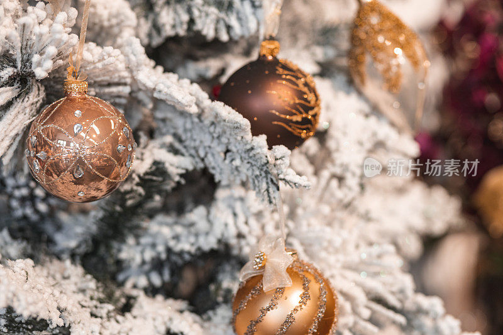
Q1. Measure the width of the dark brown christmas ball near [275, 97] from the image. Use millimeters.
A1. around 78 millimetres

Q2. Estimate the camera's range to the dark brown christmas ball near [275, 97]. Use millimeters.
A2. around 473 millimetres

